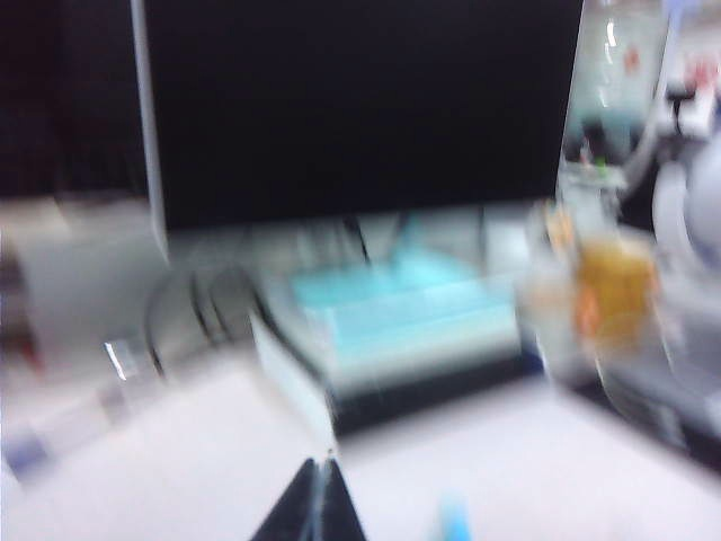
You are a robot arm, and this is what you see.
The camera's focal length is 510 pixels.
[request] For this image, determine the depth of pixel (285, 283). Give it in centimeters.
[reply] That's 61.6 centimeters.
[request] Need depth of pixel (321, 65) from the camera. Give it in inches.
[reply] The depth is 19.2 inches.
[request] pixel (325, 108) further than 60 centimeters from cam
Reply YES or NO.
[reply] NO.
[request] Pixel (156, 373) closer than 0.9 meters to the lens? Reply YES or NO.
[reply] YES.
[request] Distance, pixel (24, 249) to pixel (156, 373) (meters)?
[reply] 0.201 meters or so.
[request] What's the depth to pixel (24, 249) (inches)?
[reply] Somewhere near 22.7 inches.
